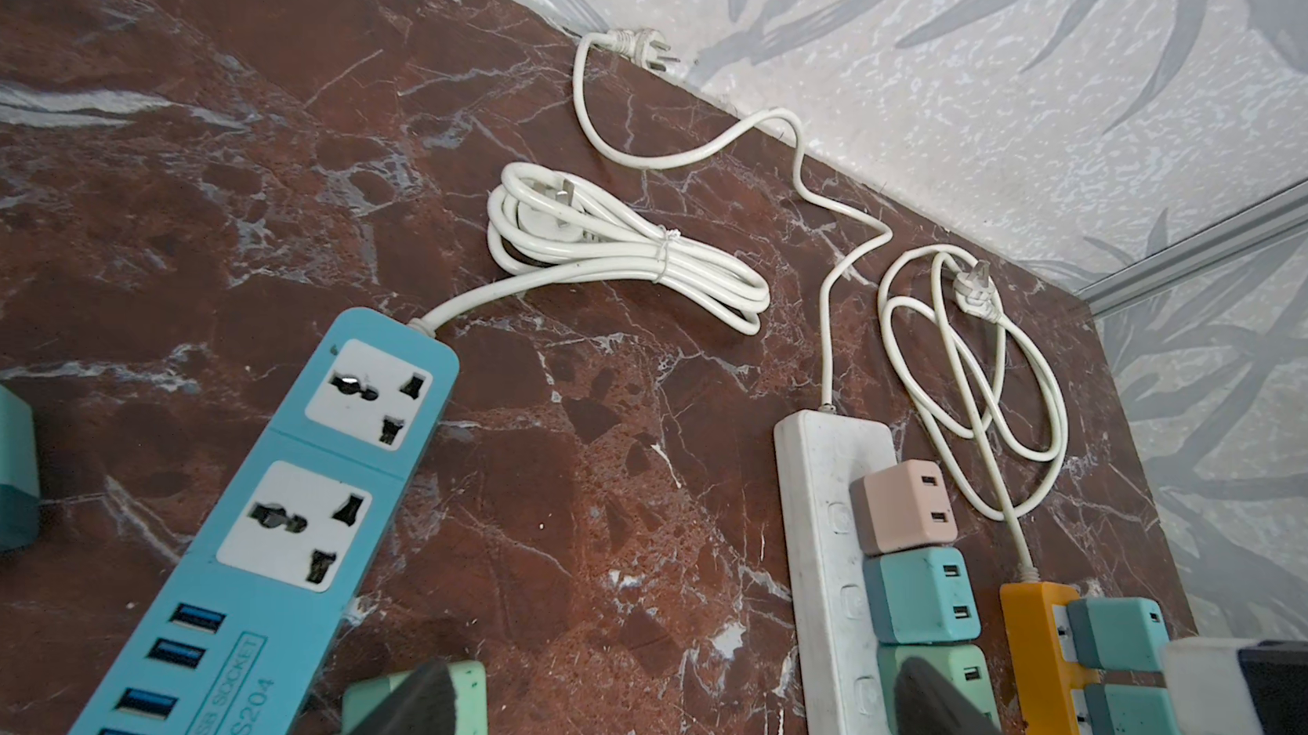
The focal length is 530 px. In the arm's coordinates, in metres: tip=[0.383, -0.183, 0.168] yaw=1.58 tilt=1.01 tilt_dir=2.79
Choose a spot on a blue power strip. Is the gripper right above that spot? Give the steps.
Blue power strip: at (251, 573)
Going straight down, the gripper lands at: (482, 678)
Gap right in the picture ≈ -0.083 m
Gap up in the picture ≈ 0.031 m
Picture right, in the arm's axes = (cos(yaw), sin(yaw)) = (cos(1.58), sin(1.58)) = (-0.009, 1.000)
Picture up, in the arm's axes = (-sin(yaw), cos(yaw)) = (-1.000, -0.009)
Move = gap right * picture right + gap up * picture up = -0.083 * (-0.009, 1.000) + 0.031 * (-1.000, -0.009) = (-0.030, -0.083) m
New position = tip + move = (0.383, -0.183) + (-0.030, -0.083) = (0.353, -0.266) m
Length of the move = sqrt((-0.030)^2 + (-0.083)^2) = 0.088 m
Lined up (within 0.02 m)? 0.088 >= 0.02, so no
